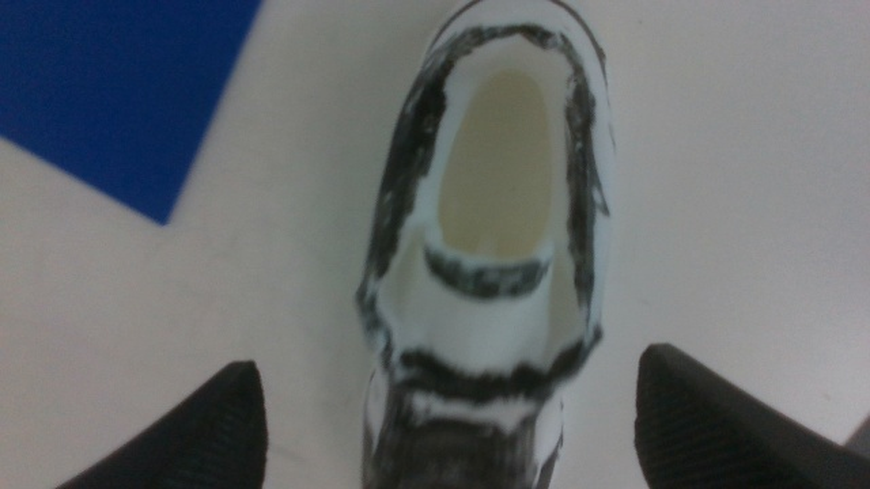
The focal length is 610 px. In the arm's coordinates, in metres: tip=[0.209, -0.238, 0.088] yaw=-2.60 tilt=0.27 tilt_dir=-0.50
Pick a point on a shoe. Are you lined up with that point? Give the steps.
Shoe: pixel (490, 258)
Going straight down, the gripper lands at: (464, 382)
Offset right in the picture ≈ 0.006 m
Offset up in the picture ≈ 0.025 m
Picture right, in the arm's axes = (cos(yaw), sin(yaw)) = (cos(-2.60), sin(-2.60)) = (-0.857, -0.516)
Picture up, in the arm's axes = (-sin(yaw), cos(yaw)) = (0.516, -0.857)
Move = offset right × picture right + offset up × picture up = 0.006 × (-0.857, -0.516) + 0.025 × (0.516, -0.857) = (0.008, -0.025) m
Goal = tip + move = (0.209, -0.238) + (0.008, -0.025) = (0.217, -0.263) m
Distance to move = √(0.008² + (-0.025)²) = 0.026 m
Lined up (within 0.02 m)? 0.026 ≥ 0.02, so no
